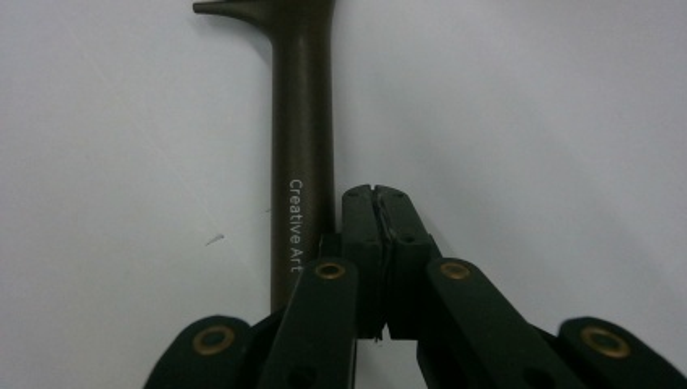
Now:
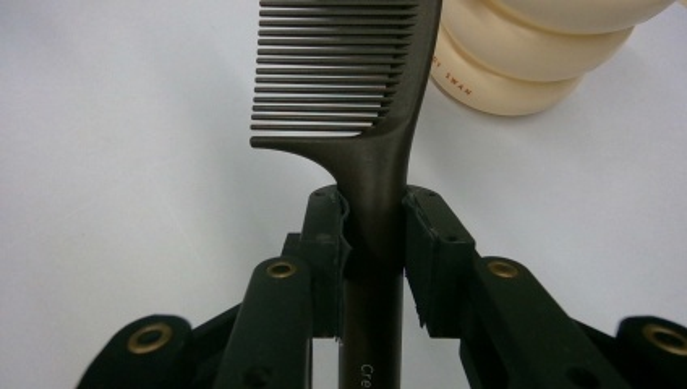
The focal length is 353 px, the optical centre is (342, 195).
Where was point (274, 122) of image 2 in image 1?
moved
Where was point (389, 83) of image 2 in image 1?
moved
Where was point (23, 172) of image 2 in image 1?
out of view
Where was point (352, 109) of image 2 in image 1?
out of view
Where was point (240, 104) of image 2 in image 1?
out of view
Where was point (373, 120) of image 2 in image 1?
moved
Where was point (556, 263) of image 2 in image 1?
[635, 103]
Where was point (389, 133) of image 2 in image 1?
moved
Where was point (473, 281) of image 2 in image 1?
on the gripper
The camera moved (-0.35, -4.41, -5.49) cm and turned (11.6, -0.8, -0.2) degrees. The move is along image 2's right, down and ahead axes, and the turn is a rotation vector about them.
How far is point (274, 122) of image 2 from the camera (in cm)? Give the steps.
In image 1: it moved, so can't triangulate
Depth by eye ≈ 8.8 cm
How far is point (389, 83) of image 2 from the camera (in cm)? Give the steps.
In image 1: it moved, so can't triangulate
Depth by eye ≈ 8.4 cm
